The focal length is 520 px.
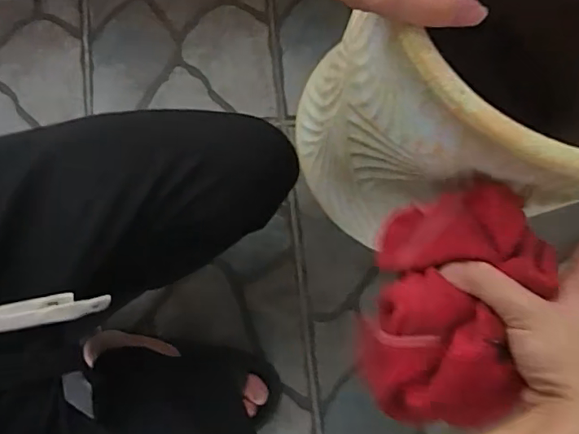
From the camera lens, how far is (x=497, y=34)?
64.8cm

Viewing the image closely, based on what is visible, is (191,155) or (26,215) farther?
(191,155)

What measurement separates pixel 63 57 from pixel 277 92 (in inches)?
13.57

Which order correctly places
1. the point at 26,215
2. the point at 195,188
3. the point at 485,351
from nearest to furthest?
the point at 485,351, the point at 26,215, the point at 195,188

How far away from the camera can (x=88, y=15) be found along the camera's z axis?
82.0 cm

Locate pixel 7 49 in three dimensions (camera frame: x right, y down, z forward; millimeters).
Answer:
(-456, -271, 797)

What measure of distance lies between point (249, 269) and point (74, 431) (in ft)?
1.366

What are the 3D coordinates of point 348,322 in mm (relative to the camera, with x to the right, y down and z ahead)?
(85, 153, 765)

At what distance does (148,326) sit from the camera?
2.337 ft

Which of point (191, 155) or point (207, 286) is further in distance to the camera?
point (207, 286)

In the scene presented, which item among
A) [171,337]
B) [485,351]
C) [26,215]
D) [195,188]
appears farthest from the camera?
[171,337]

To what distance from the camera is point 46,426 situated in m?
0.379

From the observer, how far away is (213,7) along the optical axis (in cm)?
84.0

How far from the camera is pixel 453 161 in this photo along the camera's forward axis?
40.6cm

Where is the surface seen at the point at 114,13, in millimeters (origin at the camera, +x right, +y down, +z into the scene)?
(-290, -337, 826)

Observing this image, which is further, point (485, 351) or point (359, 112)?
point (359, 112)

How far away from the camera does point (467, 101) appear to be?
33.3cm

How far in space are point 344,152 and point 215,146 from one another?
0.151 metres

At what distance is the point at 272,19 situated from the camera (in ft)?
2.747

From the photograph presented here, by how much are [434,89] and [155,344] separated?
500 millimetres

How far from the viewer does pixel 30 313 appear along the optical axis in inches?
16.03

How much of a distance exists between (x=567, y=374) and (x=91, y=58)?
2.497ft

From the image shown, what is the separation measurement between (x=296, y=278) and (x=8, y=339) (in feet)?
1.443
